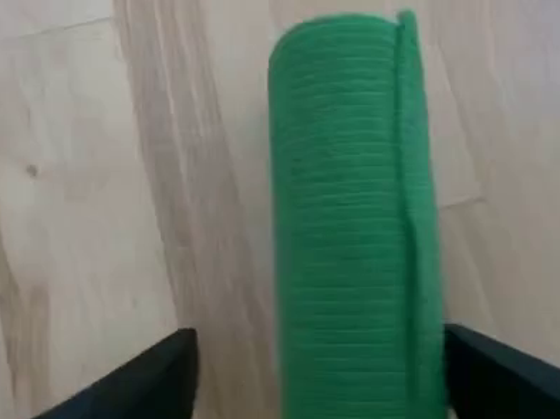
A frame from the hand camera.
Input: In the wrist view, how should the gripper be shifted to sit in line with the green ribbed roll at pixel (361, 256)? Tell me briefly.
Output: That's 0.007m right and 0.025m up.
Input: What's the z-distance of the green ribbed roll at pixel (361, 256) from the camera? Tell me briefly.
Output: The green ribbed roll at pixel (361, 256) sits about 0.091m away.
